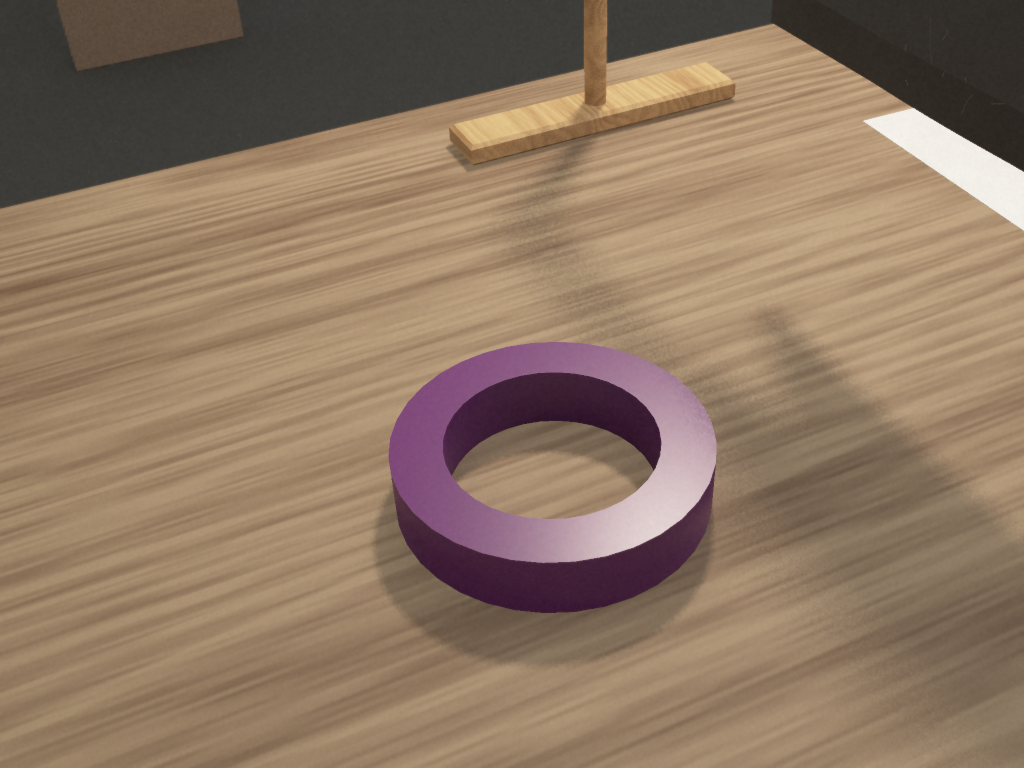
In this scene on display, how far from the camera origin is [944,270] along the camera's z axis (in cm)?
52.2

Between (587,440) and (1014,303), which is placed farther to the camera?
(1014,303)

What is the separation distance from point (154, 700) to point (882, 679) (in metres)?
0.222

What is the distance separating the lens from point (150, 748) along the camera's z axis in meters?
0.348

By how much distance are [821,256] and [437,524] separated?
0.248m

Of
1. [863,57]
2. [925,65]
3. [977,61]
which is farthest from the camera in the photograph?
[863,57]

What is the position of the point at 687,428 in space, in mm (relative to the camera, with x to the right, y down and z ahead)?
(61, 16, 412)

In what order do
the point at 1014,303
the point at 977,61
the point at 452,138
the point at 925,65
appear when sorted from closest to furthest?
the point at 977,61, the point at 925,65, the point at 1014,303, the point at 452,138

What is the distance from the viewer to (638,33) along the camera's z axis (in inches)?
114.50

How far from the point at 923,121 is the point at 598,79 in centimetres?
17.5

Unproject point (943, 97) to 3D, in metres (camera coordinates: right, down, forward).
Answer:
(0.150, -0.100, 0.411)

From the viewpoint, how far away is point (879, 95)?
2.156 feet

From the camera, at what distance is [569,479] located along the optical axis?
0.429 metres

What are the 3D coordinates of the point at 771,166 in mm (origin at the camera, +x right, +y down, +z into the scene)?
(132, -111, 601)

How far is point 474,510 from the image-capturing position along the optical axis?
385 millimetres

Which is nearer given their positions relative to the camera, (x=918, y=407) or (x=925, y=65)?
(x=925, y=65)

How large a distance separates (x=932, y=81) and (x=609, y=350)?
14.9 cm

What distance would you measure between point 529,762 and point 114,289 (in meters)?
0.313

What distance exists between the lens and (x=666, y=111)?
64.5cm

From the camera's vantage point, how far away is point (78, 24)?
2.808 m

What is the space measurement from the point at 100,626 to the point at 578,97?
390 millimetres

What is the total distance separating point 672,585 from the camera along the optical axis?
0.388 meters

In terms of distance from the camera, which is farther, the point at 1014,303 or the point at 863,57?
the point at 1014,303
